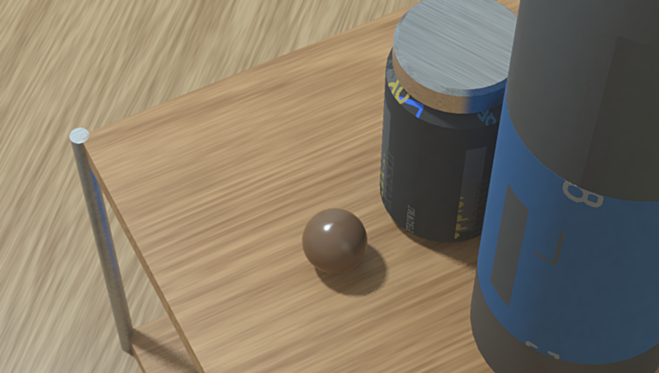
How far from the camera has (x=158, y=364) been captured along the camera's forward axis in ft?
2.722

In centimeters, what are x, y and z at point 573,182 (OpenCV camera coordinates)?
(8.3, -0.1, 47.6)

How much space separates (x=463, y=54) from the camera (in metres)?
0.570

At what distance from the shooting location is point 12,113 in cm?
96.0

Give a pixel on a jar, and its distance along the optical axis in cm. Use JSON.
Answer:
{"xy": [444, 115], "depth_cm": 57.2}

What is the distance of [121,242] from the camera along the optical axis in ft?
2.952

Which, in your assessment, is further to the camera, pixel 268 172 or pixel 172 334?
pixel 172 334

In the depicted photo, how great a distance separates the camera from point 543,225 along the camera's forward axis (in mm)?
506

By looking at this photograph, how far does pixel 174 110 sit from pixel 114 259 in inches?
4.65

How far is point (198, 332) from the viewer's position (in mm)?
621

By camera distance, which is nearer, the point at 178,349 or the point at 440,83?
the point at 440,83

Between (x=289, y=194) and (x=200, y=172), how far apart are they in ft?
0.148

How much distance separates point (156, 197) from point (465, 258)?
148mm

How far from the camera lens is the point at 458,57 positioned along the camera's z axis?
1.865 ft

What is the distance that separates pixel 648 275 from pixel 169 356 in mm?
389

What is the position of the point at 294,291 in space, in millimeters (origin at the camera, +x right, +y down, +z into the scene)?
(-16, 48, 633)

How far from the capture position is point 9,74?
98.1 centimetres
